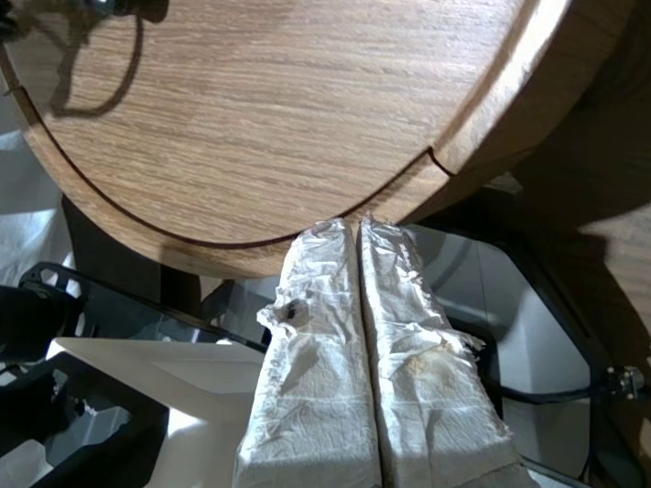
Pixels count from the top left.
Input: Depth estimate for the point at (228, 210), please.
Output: The estimated depth of the point at (228, 210) from the camera is 304 mm.
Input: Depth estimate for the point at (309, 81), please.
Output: The estimated depth of the point at (309, 81) from the camera is 258 mm.
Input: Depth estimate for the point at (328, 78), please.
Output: The estimated depth of the point at (328, 78) from the camera is 253 mm.
